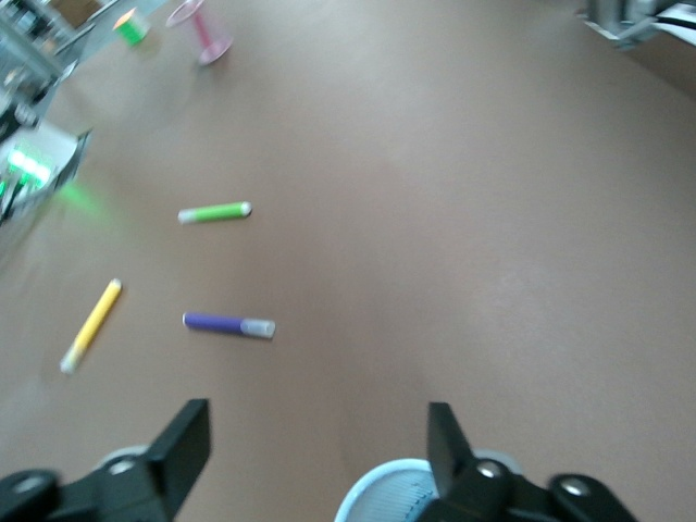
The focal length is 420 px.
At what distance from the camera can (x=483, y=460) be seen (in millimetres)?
111

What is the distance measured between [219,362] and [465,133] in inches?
14.42

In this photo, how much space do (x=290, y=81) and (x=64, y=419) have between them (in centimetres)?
59.1

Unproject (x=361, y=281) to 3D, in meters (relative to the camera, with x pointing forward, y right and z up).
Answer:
(0.421, 0.011, -0.018)

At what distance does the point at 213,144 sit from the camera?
710 mm

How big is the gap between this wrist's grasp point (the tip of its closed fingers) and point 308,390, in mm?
228

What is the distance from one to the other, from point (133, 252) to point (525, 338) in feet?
1.885

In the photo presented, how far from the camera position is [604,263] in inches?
12.78

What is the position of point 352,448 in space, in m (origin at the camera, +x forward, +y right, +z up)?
(0.338, 0.002, -0.150)

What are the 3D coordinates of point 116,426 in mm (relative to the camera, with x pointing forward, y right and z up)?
(467, -262, -184)

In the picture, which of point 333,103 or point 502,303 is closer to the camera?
point 502,303

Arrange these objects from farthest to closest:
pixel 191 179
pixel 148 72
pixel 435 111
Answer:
pixel 148 72, pixel 191 179, pixel 435 111

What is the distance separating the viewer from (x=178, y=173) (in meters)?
0.710

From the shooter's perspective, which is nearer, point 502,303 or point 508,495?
point 508,495

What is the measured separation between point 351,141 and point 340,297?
22.8 centimetres

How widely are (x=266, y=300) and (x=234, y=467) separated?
0.551 feet

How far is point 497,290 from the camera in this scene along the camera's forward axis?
13.85 inches

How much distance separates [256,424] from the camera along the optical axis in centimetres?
38.9

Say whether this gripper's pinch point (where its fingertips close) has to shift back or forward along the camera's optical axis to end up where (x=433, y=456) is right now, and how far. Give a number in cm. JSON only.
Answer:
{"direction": "back", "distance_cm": 2.4}

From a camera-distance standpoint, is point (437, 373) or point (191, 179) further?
point (191, 179)

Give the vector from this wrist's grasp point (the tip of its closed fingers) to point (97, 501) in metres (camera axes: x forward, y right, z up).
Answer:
(-0.067, -0.048, 0.004)

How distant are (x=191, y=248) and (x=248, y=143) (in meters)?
0.194

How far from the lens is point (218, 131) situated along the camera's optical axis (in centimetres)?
72.7

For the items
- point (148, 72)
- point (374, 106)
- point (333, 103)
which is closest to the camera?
point (374, 106)

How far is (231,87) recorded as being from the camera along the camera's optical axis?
0.798m

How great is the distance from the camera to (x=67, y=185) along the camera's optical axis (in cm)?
91.1

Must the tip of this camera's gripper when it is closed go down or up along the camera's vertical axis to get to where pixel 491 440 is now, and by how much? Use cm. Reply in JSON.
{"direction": "down", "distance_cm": 6.7}
